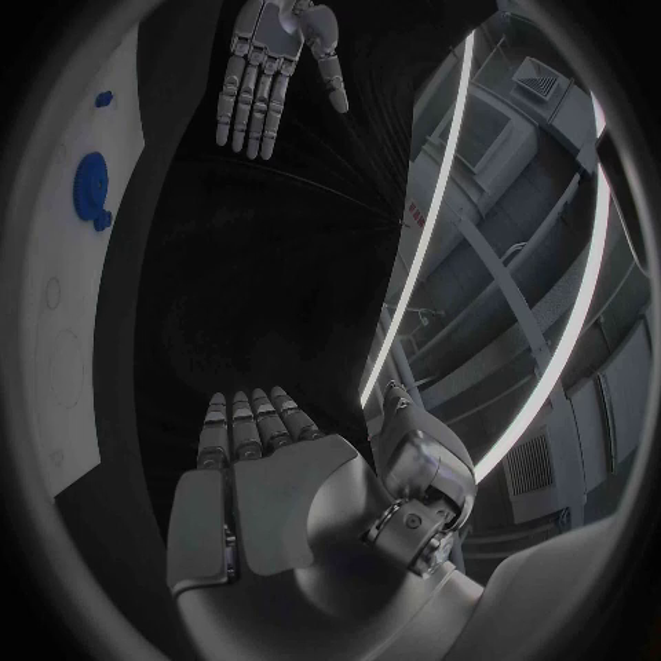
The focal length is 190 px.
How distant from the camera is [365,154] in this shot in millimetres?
865

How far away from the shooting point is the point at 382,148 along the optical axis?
35.81 inches

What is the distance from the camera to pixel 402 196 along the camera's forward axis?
115.4 cm

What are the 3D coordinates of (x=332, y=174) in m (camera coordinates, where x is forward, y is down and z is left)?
(0.815, -0.632, -0.032)

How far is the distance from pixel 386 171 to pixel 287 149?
0.692 metres

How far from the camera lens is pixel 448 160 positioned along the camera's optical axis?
1.165 metres

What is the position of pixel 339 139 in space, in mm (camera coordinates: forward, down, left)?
(739, -760, -66)

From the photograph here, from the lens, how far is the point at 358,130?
2.523 ft

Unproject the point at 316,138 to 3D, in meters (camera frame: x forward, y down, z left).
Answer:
(0.676, -0.701, 0.047)

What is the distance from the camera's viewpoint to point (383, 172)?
99.0cm

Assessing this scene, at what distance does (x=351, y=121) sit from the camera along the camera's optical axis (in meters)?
0.723

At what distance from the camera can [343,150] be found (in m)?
0.781

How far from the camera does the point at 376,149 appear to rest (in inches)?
35.02
